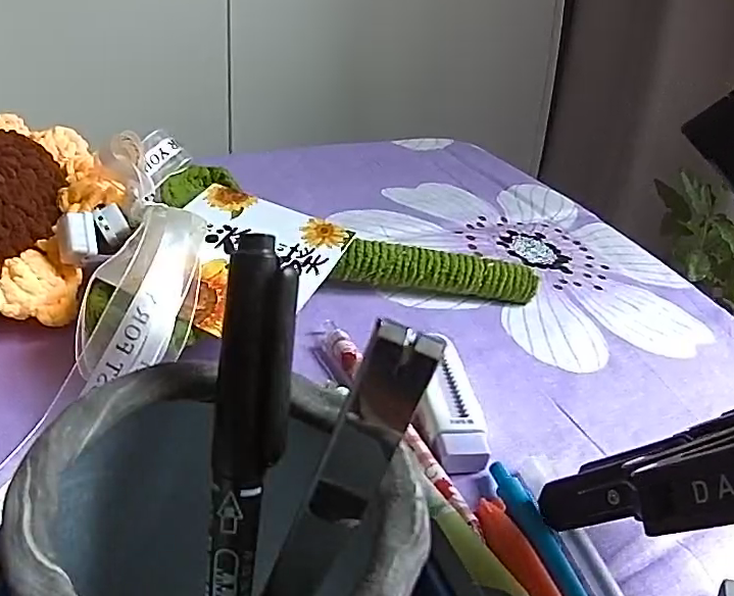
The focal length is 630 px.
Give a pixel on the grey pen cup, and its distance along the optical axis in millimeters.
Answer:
(131, 536), 115 millimeters

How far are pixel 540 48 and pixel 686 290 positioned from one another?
24.58 inches

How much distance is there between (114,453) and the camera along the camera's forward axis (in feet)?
0.353

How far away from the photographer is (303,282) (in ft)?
1.003

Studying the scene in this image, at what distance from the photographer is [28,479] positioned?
0.088 metres

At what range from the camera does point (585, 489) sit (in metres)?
0.200

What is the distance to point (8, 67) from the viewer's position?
21.29 inches

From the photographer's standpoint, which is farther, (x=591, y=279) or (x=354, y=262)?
(x=591, y=279)

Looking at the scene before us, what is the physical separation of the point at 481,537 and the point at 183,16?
0.615 m

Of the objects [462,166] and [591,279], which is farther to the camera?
[462,166]

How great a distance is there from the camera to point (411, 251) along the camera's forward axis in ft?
1.135

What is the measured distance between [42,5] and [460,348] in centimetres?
53.6

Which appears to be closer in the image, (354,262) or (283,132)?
(354,262)

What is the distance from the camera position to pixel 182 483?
12.1 centimetres

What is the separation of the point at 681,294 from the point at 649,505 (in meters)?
0.315

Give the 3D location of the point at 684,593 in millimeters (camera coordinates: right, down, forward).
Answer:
(130, 107, 202)

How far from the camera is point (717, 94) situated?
0.753 meters

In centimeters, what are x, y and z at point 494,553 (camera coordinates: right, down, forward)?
(4.8, 8.7, 20.4)
